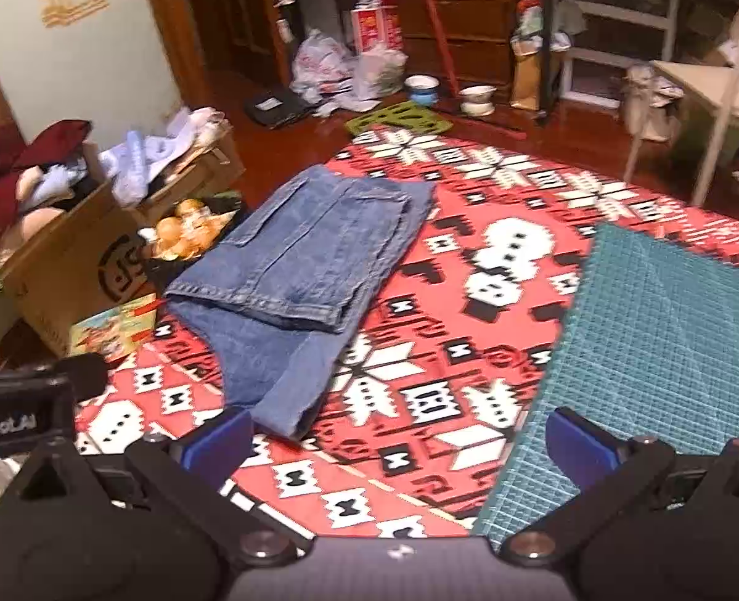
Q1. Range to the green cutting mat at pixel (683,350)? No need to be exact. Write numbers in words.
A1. one foot

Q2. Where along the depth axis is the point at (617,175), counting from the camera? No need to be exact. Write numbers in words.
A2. four feet

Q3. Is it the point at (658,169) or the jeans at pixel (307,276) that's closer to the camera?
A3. the jeans at pixel (307,276)

